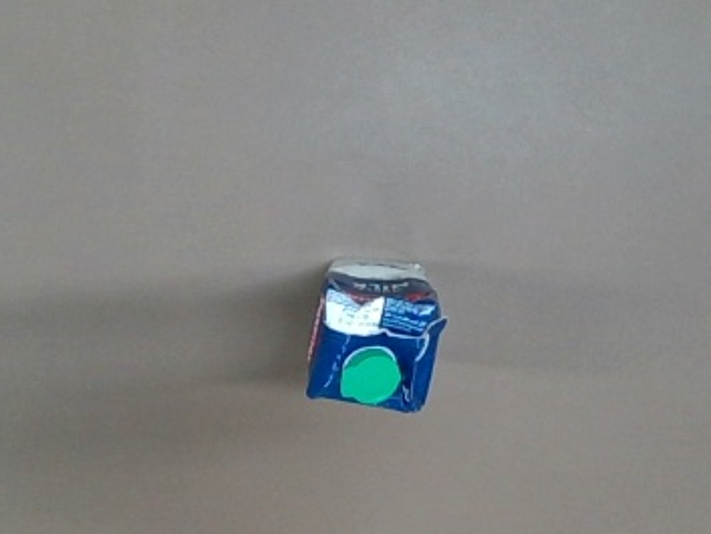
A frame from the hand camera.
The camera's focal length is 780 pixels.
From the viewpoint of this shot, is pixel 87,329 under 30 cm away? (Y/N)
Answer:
N.
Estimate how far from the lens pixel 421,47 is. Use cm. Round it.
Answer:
The z-distance from the camera to pixel 421,47 is 61 cm.
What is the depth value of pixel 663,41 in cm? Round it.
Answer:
From the look of it, pixel 663,41 is 61 cm from the camera.
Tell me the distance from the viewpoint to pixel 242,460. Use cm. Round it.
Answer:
From the viewpoint of this photo, pixel 242,460 is 65 cm away.
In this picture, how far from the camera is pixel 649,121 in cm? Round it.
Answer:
In this image, the depth of pixel 649,121 is roughly 62 cm.
